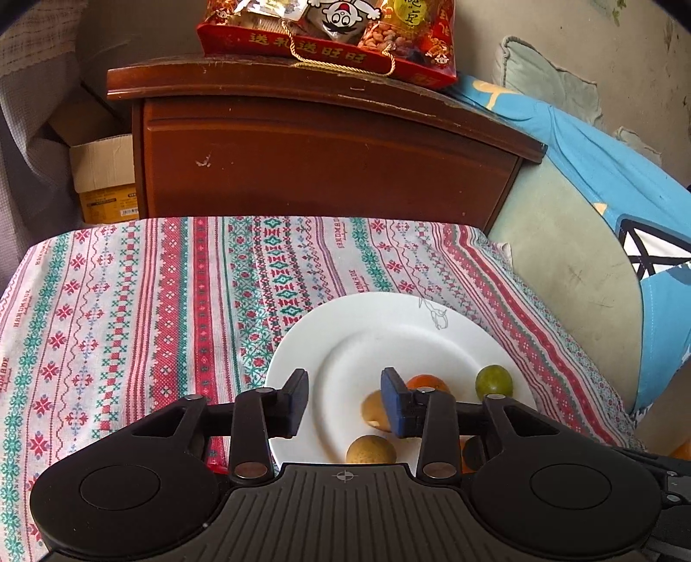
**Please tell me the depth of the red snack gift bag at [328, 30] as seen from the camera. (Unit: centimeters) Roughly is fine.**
About 34 cm

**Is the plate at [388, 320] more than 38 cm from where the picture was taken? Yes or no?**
No

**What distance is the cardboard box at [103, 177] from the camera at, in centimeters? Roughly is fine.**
About 32 cm

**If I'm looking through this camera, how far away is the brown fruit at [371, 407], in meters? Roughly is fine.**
About 0.18 m

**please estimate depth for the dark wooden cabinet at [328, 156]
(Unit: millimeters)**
About 293 mm

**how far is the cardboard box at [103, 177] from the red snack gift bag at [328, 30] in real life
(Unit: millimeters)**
About 372 mm

